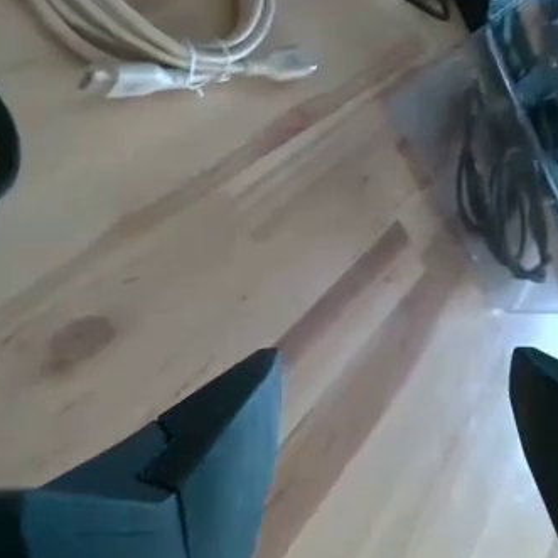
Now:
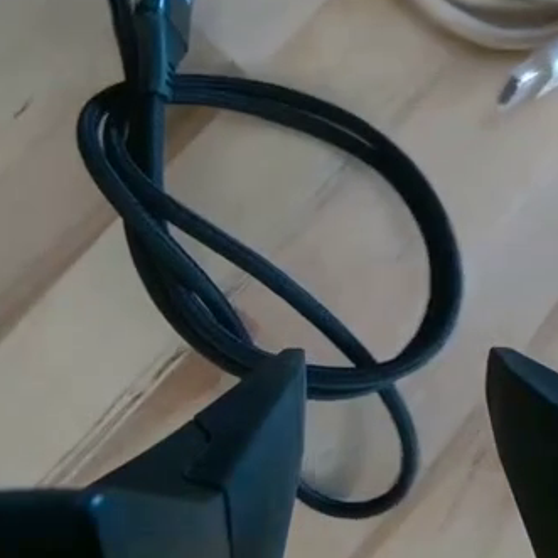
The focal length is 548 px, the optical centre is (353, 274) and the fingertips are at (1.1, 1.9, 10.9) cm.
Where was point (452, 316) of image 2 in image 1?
[11, 177]
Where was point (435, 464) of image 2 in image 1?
out of view
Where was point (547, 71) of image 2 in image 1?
[114, 77]
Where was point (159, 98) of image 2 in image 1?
out of view
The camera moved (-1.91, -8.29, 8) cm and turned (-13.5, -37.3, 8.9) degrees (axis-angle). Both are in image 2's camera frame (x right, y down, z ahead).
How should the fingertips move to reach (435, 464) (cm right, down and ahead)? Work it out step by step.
In image 1: out of view, so can't triangulate
Depth by eye ≈ 17.7 cm
Right of the camera = (x - centre x) · depth / focal length = (435 - 353) · 17.7 / 548 = 2.6 cm
Down from the camera = (y - centre y) · depth / focal length = (464 - 274) · 17.7 / 548 = 6.1 cm
Offset = (right, down, depth) - fingertips = (2.6, 6.1, 17.7) - (1.1, 1.9, 10.9) = (1.5, 4.2, 6.8) cm
Would the fingertips close on that exact spot? no
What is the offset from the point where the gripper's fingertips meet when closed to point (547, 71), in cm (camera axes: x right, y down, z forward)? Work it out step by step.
In image 1: (114, 77)
Lens distortion: small
With the camera's turn undone = (114, 77) rotated by (13.5, 37.3, -8.9) degrees = (443, -51)
Parallax in y = -51 - 71 = -122 px
Pixels from centre = -51 - 274 = -325 px
Depth = (focal length · move down - pixels from centre · move ahead) / parallax = (548 · (-8.29) - (-325) · 8) / (-122) = (-4542.92 - (-2600)) / (-122) = -1942.92 / (-122) = 15.9 cm
Right of the camera = (x - centre x) · depth / focal length = (547 - 353) · 15.9 / 548 = 5.6 cm
Down from the camera = (y - centre y) · depth / focal length = (71 - 274) · 15.9 / 548 = -5.9 cm
Offset = (right, down, depth) - fingertips = (5.6, -5.9, 15.9) - (1.1, 1.9, 10.9) = (4.5, -7.8, 5.0) cm
Would the fingertips close on that exact spot? no
